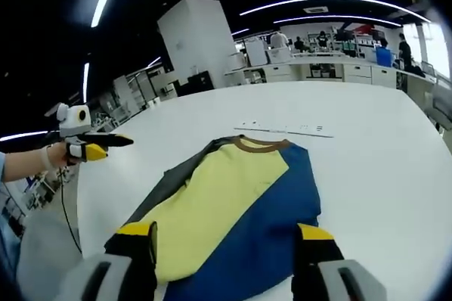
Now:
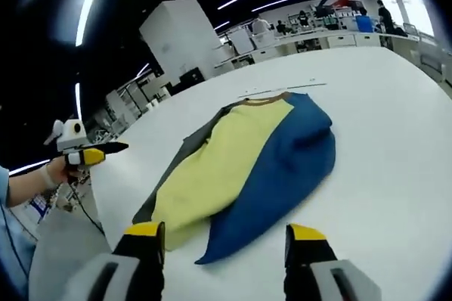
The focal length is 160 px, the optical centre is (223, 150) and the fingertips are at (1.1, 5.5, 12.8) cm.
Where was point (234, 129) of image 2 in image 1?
[218, 177]
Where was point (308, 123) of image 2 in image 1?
[296, 204]
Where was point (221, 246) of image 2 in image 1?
out of view
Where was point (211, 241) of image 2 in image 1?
out of view
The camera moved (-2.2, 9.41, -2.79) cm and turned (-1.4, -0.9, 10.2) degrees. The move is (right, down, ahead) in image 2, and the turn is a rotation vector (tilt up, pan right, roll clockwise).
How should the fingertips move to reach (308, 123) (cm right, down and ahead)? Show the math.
Match in image 1: (296, 204)
Lens distortion: too large to triangulate
Depth ≈ 22.4 cm
Right of the camera ≈ 13.5 cm
Down from the camera ≈ -4.3 cm
From the fingertips = (right, down, depth) − fingertips = (13.5, -4.3, 22.4) − (1.1, 5.5, 12.8) = (12.4, -9.8, 9.6) cm
Between the fingers? no
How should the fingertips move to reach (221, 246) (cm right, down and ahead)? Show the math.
Match in image 1: out of view, so can't triangulate
Depth ≈ 14.4 cm
Right of the camera ≈ -0.2 cm
Down from the camera ≈ 9.9 cm
From the fingertips = (right, down, depth) − fingertips = (-0.2, 9.9, 14.4) − (1.1, 5.5, 12.8) = (-1.3, 4.4, 1.6) cm
Between the fingers? no
